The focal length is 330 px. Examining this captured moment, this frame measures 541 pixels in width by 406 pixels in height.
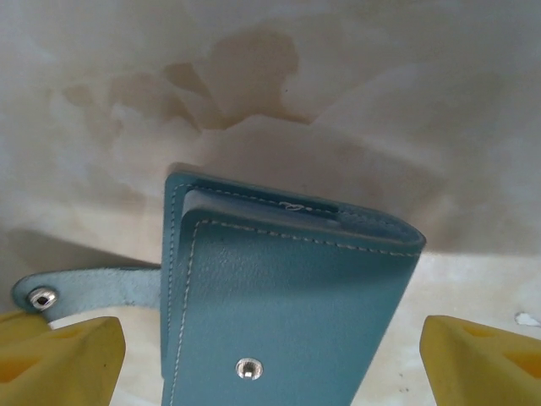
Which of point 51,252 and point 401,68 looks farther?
point 51,252

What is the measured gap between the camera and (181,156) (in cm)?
11.0

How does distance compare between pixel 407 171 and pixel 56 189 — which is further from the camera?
pixel 56 189

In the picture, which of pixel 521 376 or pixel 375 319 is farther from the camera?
pixel 375 319

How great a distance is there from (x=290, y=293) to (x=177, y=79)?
2.81 inches

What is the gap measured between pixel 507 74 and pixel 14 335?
0.172 m

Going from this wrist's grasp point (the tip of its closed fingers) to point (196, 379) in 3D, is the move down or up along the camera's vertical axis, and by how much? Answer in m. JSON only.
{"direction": "down", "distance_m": 0.020}

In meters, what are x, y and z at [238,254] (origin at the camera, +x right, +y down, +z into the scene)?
(-0.008, 0.012, 0.087)

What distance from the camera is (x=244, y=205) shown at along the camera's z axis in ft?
0.314

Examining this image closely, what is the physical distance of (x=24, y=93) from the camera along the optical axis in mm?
109

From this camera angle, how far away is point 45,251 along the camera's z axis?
13.7 cm

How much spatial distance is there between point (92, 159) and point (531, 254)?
150 millimetres

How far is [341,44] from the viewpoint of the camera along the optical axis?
0.293 ft

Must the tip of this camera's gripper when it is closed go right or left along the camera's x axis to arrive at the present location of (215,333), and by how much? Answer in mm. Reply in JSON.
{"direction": "left", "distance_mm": 17}

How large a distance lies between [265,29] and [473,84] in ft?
0.192

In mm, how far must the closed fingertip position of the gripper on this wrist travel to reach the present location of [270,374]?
23

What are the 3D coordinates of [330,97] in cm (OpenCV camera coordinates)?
(1.7, -3.1, 9.5)

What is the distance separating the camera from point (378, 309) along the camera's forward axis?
96mm

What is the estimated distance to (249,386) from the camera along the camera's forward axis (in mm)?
109

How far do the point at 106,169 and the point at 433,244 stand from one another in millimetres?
115

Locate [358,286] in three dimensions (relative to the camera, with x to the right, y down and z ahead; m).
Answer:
(0.025, 0.022, 0.092)

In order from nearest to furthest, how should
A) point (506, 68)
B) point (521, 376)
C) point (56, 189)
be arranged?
1. point (521, 376)
2. point (506, 68)
3. point (56, 189)

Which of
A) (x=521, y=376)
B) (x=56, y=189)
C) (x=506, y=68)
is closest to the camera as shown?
(x=521, y=376)

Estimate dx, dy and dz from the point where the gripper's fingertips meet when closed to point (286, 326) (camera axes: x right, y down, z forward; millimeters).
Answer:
(4, 0, 4)

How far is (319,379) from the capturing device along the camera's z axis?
0.108m

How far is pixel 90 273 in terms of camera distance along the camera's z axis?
0.134 metres

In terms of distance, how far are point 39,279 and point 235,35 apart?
11.4 centimetres
